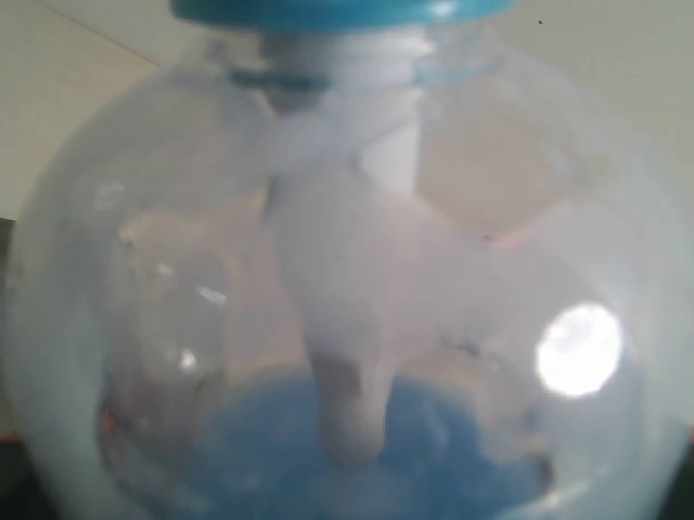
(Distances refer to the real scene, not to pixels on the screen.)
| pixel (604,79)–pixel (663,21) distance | 4.6 centimetres |
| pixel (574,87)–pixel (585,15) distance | 4.6 centimetres |
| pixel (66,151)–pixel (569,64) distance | 35.0 centimetres |
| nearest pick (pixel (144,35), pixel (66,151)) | pixel (66,151) |
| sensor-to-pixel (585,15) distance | 35.4 centimetres |
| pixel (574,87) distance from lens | 37.6 centimetres |
